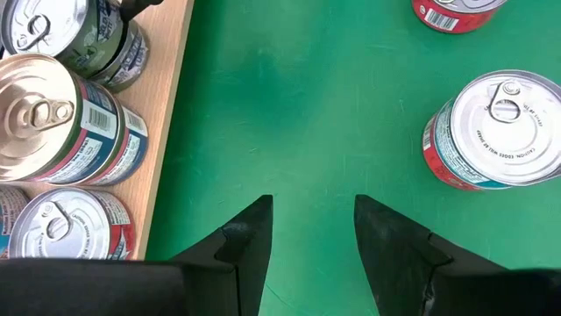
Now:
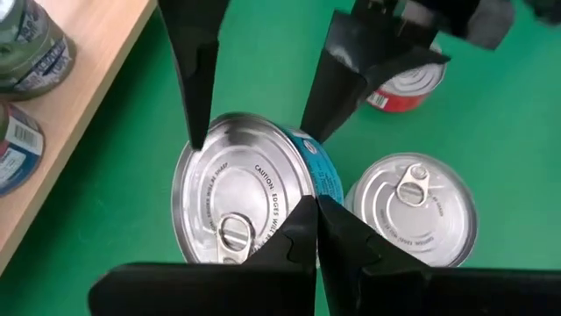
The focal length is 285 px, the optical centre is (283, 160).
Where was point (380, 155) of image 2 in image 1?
[454, 81]
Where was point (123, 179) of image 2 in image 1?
[213, 147]
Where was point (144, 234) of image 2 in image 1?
[245, 192]
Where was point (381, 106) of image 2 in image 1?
[450, 28]
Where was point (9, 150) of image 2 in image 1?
[130, 136]
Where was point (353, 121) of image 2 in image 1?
[421, 51]
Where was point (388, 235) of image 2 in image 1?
[488, 154]
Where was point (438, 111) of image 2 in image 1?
[511, 22]
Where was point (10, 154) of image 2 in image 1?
[131, 139]
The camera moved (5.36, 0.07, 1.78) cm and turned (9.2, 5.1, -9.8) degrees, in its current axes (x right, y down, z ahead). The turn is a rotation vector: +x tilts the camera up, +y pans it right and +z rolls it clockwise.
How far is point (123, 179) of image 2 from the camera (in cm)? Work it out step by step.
Match in image 1: (213, 147)
Lens distortion: small
With the camera's turn undone = (213, 147) rotated by (-9.2, -5.1, 9.8) degrees = (185, 179)
Shift in x = 185 - 123 = 62 px
Pixels from centre = 185 - 283 = -98 px
Depth = (focal length · move right - pixels from centre · move ahead) / shift = (285 · 5.36 - (-98) · 1.78) / 62 = (1527.6 - (-174.44)) / 62 = 1702.04 / 62 = 27.5 cm
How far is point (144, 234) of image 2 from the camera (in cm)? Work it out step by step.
Match in image 1: (245, 192)
Lens distortion: small
With the camera's turn undone = (245, 192) rotated by (-9.2, -5.1, 9.8) degrees = (208, 231)
Shift in x = 208 - 144 = 64 px
Pixels from centre = 208 - 283 = -75 px
Depth = (focal length · move right - pixels from centre · move ahead) / shift = (285 · 5.36 - (-75) · 1.78) / 64 = (1527.6 - (-133.5)) / 64 = 1661.1 / 64 = 26.0 cm
